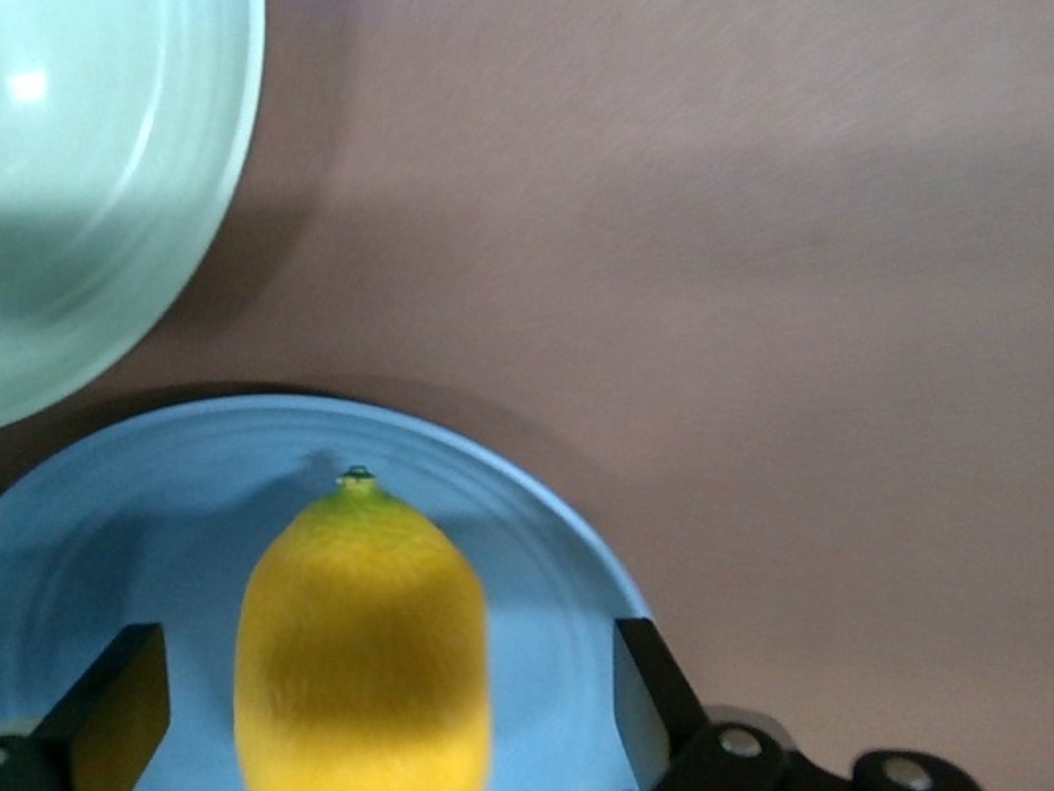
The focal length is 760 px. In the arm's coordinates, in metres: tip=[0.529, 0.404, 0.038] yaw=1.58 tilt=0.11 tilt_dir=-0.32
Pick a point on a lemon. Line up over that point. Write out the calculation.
Lemon: pixel (362, 680)
Spot straight below the gripper: (392, 630)
Error right in the image ≈ -0.005 m
Error up in the image ≈ -0.003 m
Image right, in the arm's axes = (cos(yaw), sin(yaw)) = (cos(1.58), sin(1.58)) = (-0.009, 1.000)
Image up, in the arm's axes = (-sin(yaw), cos(yaw)) = (-1.000, -0.009)
Move = error right × image right + error up × image up = -0.005 × (-0.009, 1.000) + (-0.003) × (-1.000, -0.009) = (0.003, -0.005) m
Target = tip + move = (0.529, 0.404) + (0.003, -0.005) = (0.532, 0.399) m
Length of the move = √(0.003² + (-0.005)²) = 0.006 m
Lined up before moving (within 0.02 m)? 0.006 < 0.02, so yes
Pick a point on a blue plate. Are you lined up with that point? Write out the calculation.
Blue plate: pixel (148, 523)
Spot straight below the gripper: (392, 630)
Error right in the image ≈ -0.068 m
Error up in the image ≈ 0.007 m
Image right, in the arm's axes = (cos(yaw), sin(yaw)) = (cos(1.58), sin(1.58)) = (-0.009, 1.000)
Image up, in the arm's axes = (-sin(yaw), cos(yaw)) = (-1.000, -0.009)
Move = error right × image right + error up × image up = -0.068 × (-0.009, 1.000) + 0.007 × (-1.000, -0.009) = (-0.006, -0.068) m
Target = tip + move = (0.529, 0.404) + (-0.006, -0.068) = (0.523, 0.336) m
Length of the move = √((-0.006)² + (-0.068)²) = 0.068 m
Lined up (within 0.02 m)? 0.068 ≥ 0.02, so no
